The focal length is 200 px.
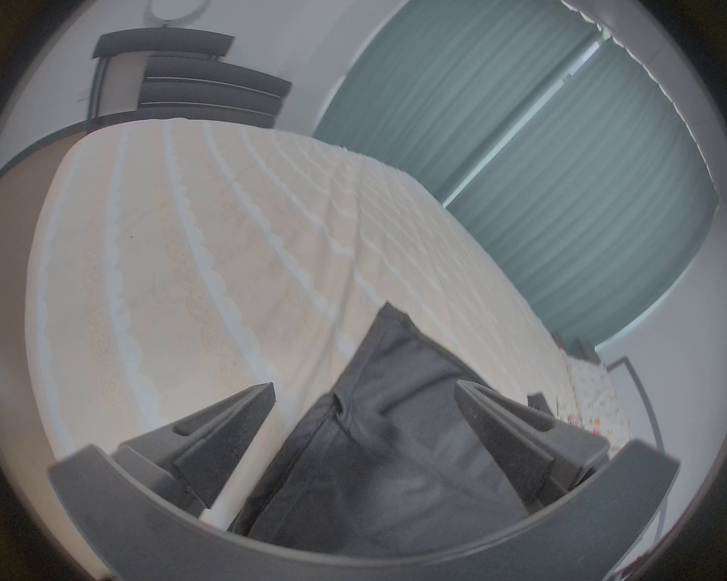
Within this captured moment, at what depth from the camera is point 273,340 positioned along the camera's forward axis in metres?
0.14

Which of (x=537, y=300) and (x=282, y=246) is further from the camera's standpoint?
(x=537, y=300)

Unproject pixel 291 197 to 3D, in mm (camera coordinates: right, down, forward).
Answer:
(-107, -140, 269)

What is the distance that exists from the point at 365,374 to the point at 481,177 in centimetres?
157.2

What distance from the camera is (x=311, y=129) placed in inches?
65.77

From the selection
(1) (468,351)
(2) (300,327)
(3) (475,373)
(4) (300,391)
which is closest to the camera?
(4) (300,391)

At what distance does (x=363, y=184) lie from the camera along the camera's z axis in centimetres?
48.4

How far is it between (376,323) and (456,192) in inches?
59.03

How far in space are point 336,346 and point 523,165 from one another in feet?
5.37

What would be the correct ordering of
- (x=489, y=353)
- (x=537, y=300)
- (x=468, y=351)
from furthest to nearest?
1. (x=537, y=300)
2. (x=489, y=353)
3. (x=468, y=351)

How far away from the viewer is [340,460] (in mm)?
104

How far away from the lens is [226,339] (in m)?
0.12

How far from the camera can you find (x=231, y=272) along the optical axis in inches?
5.93

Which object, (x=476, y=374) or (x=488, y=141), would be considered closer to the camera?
(x=476, y=374)

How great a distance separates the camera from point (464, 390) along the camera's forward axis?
7.9 centimetres

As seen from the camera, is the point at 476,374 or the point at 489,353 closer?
the point at 476,374

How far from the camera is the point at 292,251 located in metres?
0.20

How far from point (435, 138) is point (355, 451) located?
1.76 meters

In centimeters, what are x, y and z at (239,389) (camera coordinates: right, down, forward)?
(-8.0, 6.4, 10.7)

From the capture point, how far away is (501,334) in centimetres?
41.6

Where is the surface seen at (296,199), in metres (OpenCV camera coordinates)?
(-0.101, -0.137, 0.272)

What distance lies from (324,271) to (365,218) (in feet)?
0.61

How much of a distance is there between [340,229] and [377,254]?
0.07 m
